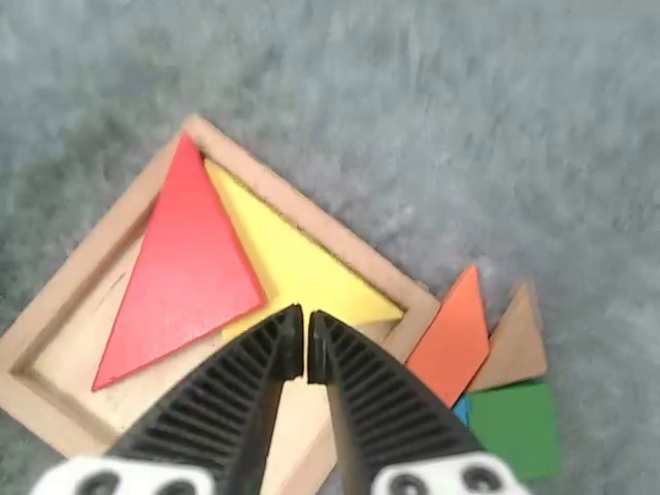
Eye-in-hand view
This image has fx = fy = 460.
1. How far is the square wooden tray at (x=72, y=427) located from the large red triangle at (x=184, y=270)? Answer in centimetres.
Approx. 6.6 cm
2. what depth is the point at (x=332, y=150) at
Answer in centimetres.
Approx. 19.6 cm
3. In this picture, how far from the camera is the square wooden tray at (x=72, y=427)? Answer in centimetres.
Approx. 16.4 cm
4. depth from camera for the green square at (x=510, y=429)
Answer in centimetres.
Approx. 18.2 cm
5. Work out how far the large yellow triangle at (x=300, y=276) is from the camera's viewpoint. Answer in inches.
Approx. 7.1 in
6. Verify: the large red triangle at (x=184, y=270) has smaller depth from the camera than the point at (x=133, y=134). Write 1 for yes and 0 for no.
1
